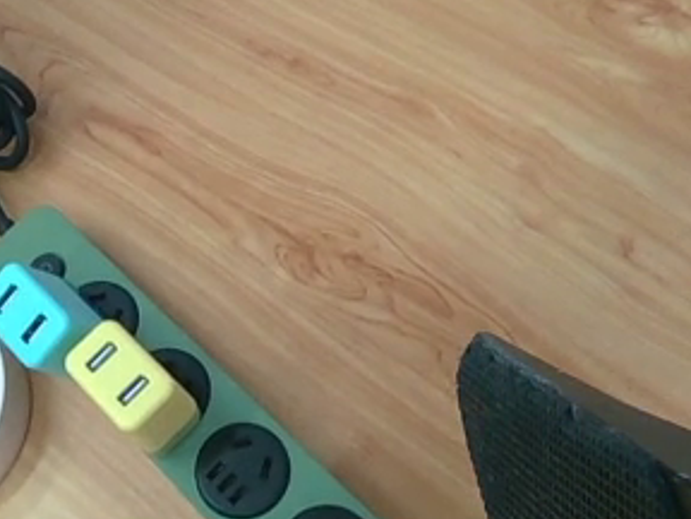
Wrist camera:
Quick one: depth of the surface at (433, 505)?
A) 227 millimeters
B) 373 millimeters
B) 373 millimeters
Which has more distance from the camera: the surface at (536, 517) or the surface at (82, 152)?
A) the surface at (82, 152)
B) the surface at (536, 517)
A) the surface at (82, 152)
Is the gap between the camera and the surface at (586, 291) smaller than 300 millimeters?
A) Yes
B) No
B) No
